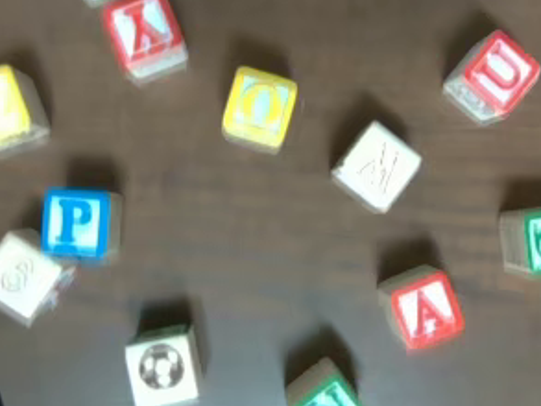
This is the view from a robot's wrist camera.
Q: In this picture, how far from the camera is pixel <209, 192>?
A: 31.3 cm
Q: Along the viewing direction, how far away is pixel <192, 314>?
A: 31.3 cm
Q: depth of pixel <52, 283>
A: 28.1 cm
